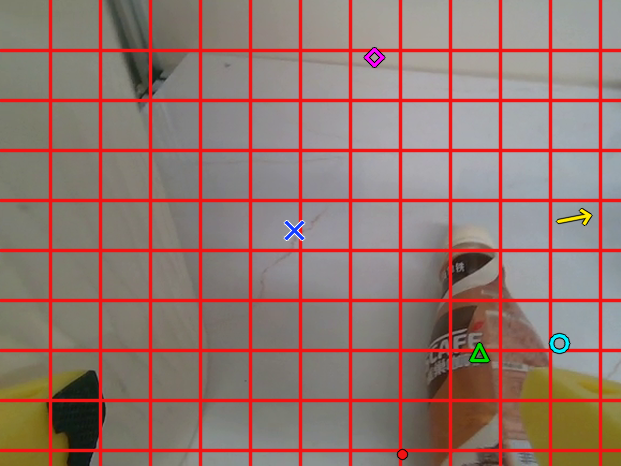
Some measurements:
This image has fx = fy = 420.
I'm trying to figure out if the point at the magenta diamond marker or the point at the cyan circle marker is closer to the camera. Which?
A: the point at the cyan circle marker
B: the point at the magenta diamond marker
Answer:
A
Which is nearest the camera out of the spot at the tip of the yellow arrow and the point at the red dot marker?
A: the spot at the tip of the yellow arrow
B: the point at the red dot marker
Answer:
B
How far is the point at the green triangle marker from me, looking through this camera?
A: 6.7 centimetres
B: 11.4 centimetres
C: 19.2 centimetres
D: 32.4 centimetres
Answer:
C
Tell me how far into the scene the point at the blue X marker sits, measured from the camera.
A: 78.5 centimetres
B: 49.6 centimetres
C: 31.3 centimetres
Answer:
C
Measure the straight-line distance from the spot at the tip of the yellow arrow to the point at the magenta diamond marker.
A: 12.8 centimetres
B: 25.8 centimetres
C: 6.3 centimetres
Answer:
B
